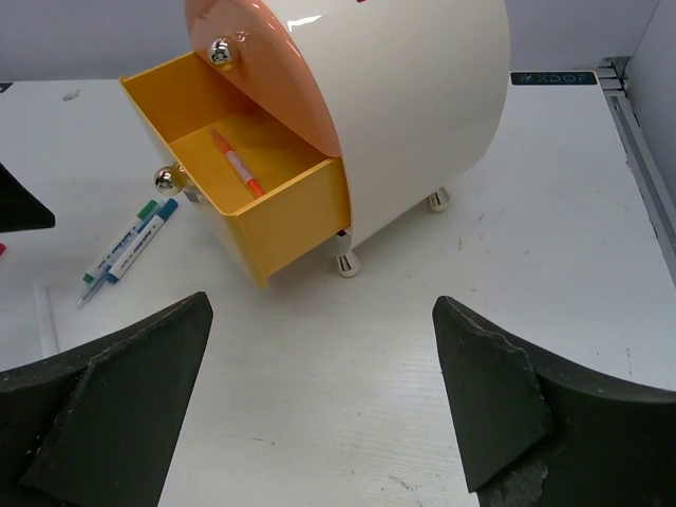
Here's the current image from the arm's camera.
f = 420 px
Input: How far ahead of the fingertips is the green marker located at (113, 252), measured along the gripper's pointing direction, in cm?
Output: around 21.6 cm
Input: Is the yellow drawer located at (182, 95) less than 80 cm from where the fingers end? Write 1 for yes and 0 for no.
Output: 1
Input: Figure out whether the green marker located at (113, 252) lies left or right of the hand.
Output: left
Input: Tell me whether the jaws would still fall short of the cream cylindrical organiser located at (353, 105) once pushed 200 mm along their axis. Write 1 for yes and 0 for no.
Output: 0
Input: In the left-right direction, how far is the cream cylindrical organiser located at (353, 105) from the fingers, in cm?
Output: right 1.4 cm
